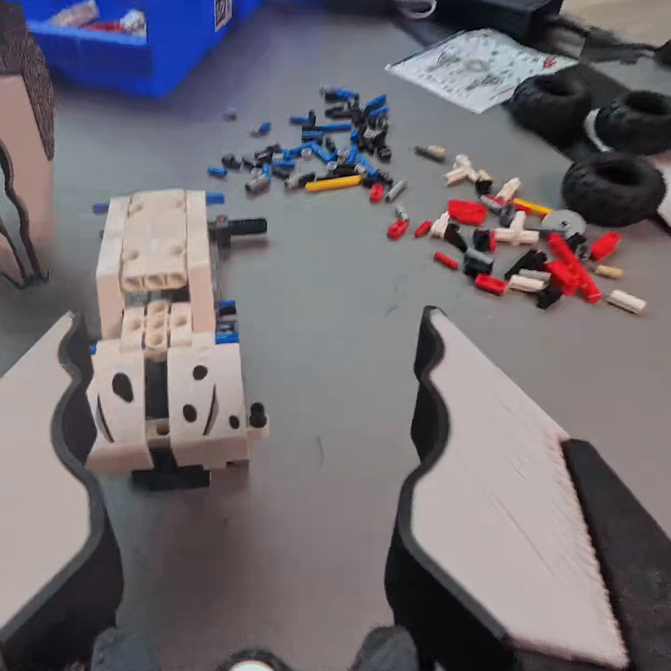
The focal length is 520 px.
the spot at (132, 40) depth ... 390 millimetres.
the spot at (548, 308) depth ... 308 millimetres.
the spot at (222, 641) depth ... 179 millimetres.
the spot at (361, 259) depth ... 323 millimetres.
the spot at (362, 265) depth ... 319 millimetres.
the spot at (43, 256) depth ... 266 millimetres.
